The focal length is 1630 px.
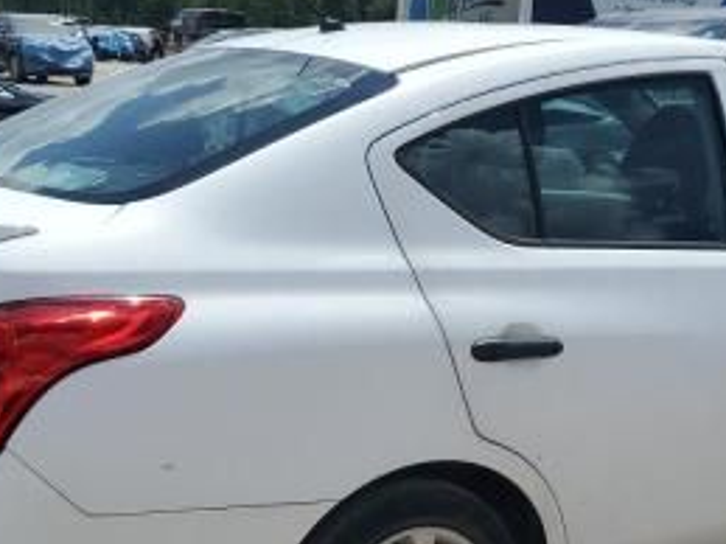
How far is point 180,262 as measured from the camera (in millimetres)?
3405

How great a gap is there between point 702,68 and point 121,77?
1602mm

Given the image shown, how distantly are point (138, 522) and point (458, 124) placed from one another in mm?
1242

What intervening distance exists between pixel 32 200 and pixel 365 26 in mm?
1357

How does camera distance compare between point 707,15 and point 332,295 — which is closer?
point 332,295

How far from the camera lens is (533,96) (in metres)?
4.02

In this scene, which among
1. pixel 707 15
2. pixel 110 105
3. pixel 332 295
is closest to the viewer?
pixel 332 295

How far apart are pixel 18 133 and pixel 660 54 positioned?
1717mm

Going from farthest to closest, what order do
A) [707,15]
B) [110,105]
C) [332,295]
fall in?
[707,15]
[110,105]
[332,295]

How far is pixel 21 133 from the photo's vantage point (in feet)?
14.5

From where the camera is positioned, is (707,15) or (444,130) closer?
(444,130)

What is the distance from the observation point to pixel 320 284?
354cm

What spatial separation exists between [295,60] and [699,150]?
1088mm

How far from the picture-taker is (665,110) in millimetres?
4289

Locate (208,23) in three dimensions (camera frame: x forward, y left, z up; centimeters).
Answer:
(4209, 386, 622)

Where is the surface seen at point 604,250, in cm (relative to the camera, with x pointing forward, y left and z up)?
(401, -60, 5)

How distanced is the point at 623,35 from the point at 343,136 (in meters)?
1.11

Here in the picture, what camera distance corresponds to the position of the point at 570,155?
406 centimetres

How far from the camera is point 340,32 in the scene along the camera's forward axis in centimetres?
466

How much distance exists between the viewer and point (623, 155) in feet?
13.7

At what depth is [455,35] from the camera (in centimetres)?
439

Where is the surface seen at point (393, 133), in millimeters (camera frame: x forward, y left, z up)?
(3763, -72, 315)
